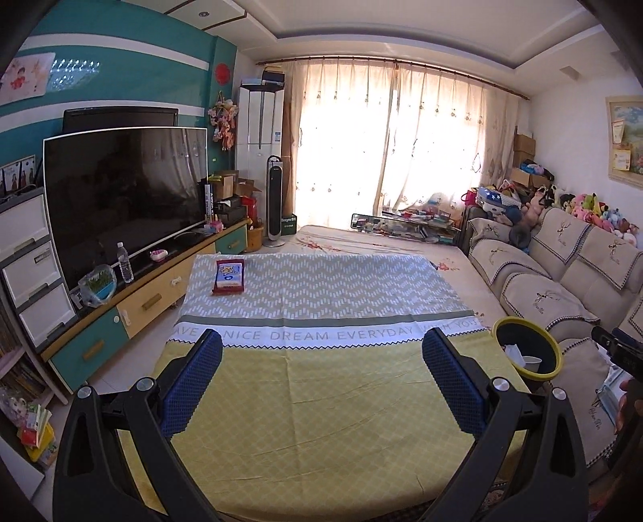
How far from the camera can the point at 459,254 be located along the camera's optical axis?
2.247m

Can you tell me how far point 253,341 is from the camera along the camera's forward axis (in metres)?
0.367

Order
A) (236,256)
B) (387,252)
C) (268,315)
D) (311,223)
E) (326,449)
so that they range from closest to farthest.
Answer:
1. (326,449)
2. (268,315)
3. (236,256)
4. (387,252)
5. (311,223)

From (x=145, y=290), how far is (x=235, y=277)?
1.061 m

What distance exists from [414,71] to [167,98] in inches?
103.11

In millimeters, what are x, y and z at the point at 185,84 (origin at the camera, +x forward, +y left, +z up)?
(1527, 1209, 1609)

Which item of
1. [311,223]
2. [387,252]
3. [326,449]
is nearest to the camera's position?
[326,449]

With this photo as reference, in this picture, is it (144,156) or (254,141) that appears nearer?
(144,156)

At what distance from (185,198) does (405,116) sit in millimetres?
2480

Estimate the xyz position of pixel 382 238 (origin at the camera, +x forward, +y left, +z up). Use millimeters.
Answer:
(2511, -651, 265)

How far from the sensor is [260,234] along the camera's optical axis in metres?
2.475

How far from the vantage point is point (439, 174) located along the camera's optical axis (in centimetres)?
257.7

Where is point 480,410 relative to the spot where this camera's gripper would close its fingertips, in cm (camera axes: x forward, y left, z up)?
(-7.5, -5.1, -1.2)

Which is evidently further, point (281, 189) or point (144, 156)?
point (281, 189)

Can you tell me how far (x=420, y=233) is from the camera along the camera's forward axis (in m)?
2.562

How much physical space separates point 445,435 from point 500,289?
165.1 centimetres

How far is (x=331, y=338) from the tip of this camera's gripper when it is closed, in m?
0.272

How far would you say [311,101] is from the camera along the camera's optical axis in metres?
2.514

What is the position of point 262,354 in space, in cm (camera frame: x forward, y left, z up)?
(34.5, 8.5, -13.5)

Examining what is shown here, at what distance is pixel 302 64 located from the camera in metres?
2.325

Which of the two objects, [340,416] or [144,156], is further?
[144,156]

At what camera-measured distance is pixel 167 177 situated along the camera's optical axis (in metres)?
1.500

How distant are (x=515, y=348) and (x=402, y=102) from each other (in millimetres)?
2823

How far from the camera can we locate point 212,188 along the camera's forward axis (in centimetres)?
189.1

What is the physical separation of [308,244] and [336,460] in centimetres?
208.2

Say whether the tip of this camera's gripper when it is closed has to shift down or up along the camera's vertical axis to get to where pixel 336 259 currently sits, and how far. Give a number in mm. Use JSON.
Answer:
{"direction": "up", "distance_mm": 46}

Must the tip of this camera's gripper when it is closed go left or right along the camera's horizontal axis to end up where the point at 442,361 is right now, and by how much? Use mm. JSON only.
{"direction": "right", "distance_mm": 51}
